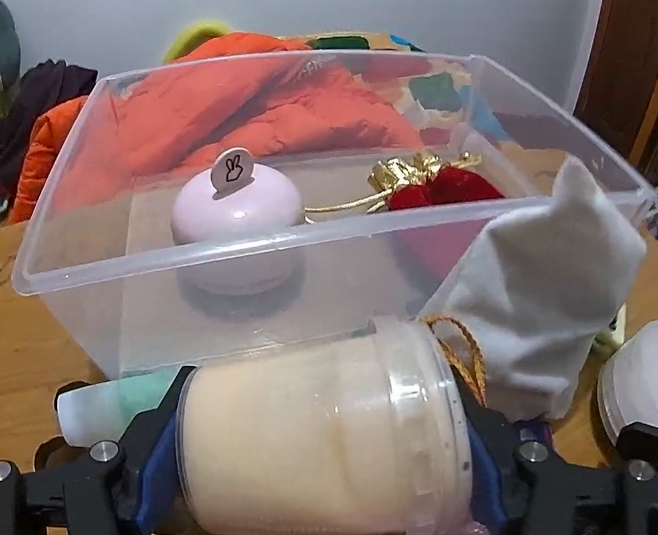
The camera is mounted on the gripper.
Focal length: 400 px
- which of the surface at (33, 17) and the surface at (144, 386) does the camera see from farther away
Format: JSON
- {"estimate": "surface at (33, 17)"}
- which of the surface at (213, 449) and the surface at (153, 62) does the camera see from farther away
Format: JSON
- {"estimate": "surface at (153, 62)"}
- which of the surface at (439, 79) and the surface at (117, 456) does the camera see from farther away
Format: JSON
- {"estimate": "surface at (439, 79)"}
